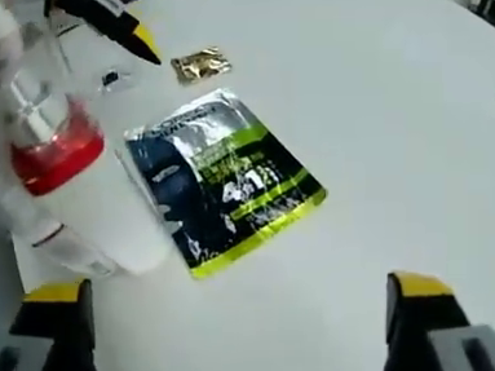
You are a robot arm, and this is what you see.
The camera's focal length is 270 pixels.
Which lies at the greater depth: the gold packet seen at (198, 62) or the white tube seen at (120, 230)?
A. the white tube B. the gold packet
B. the gold packet
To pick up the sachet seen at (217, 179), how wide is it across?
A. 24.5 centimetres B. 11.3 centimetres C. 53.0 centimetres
B. 11.3 centimetres
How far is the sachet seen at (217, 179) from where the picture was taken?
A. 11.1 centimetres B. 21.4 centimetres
B. 21.4 centimetres
